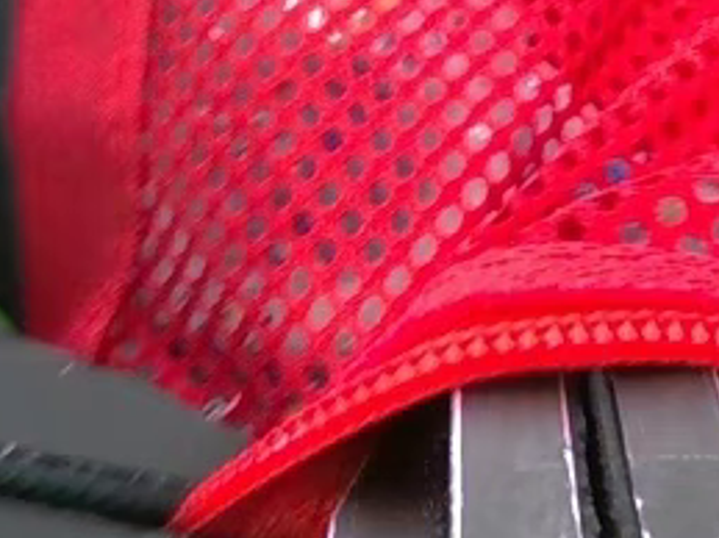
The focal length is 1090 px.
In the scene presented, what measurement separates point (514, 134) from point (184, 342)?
0.04m

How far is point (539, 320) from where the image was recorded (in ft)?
0.24

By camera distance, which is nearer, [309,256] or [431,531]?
[431,531]

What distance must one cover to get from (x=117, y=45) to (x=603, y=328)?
7.7 cm

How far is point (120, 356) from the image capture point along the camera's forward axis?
0.382 feet

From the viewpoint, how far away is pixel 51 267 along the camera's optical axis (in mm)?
123

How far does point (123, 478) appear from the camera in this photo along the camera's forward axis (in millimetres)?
79

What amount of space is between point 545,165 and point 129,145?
0.05m

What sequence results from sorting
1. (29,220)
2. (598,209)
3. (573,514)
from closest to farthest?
(573,514) → (598,209) → (29,220)

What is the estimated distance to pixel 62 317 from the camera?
12.1cm

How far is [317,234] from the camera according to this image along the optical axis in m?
0.11

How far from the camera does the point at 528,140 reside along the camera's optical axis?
0.11 m

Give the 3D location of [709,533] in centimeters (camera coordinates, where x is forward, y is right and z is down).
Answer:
(6.2, 2.0, 1.5)

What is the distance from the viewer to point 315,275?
111 millimetres

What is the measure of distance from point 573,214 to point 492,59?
0.03 metres

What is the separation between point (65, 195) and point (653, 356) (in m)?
0.08

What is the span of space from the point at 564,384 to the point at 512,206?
43 mm

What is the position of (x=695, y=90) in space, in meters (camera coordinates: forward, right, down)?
(0.109, 0.034, -0.018)

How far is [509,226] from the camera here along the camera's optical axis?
0.10 metres

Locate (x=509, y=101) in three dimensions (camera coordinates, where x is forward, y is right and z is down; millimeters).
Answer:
(115, 16, -18)

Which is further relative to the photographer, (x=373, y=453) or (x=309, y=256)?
(x=309, y=256)

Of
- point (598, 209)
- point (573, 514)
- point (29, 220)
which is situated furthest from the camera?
point (29, 220)
